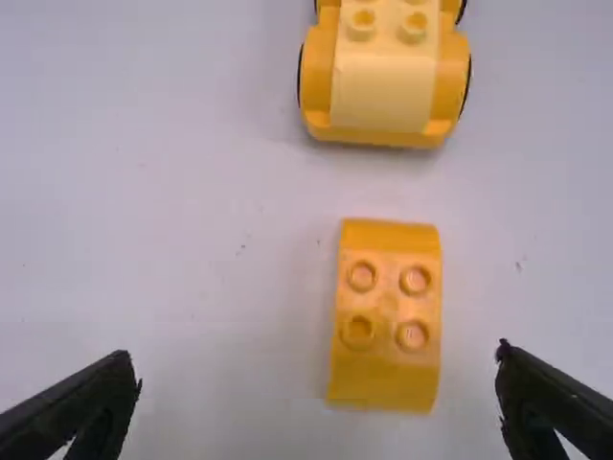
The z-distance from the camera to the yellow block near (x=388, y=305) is 11.0 cm.
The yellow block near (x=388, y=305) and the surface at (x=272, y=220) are 5.6 cm apart.
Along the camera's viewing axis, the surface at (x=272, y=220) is 14.2 cm out.
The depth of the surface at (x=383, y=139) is 13.3 cm.
